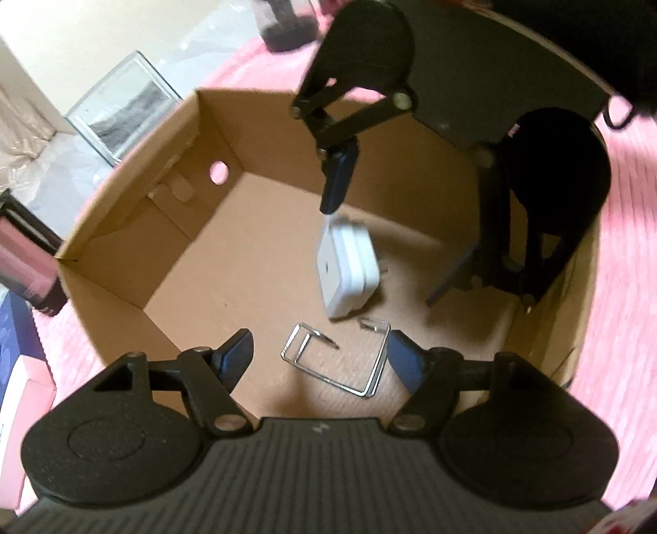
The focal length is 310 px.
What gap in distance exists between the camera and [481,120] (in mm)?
80

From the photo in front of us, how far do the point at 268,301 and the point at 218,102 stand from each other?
0.190 meters

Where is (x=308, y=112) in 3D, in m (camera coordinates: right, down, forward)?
(-0.006, -0.081, 0.155)

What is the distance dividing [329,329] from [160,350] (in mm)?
143

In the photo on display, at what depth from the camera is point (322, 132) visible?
0.154m

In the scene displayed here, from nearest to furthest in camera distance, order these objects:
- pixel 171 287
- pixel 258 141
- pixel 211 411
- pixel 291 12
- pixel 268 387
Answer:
1. pixel 211 411
2. pixel 268 387
3. pixel 258 141
4. pixel 171 287
5. pixel 291 12

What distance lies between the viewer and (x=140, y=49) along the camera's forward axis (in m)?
0.813

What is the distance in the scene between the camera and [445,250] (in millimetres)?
247

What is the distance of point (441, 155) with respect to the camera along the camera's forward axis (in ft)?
0.568

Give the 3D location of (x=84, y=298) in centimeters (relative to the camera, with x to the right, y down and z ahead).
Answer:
(-18.1, 2.9, 18.3)

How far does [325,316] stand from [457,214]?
0.133 m

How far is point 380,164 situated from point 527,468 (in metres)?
0.208

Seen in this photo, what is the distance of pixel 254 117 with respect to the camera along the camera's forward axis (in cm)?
24.5

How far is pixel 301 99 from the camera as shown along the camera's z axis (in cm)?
15.3

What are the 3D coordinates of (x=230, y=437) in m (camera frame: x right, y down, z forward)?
(-0.020, 0.039, 0.057)

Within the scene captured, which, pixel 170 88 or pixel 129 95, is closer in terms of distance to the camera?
pixel 129 95

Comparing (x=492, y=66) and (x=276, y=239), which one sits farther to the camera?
(x=276, y=239)

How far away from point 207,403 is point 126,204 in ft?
0.785

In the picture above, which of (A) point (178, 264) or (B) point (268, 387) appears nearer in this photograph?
(B) point (268, 387)

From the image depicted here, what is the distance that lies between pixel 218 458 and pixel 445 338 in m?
0.206

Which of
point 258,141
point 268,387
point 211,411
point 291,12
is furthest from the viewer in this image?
point 291,12

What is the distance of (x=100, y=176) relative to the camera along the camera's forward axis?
49.9 cm

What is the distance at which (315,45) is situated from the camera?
1.638 feet
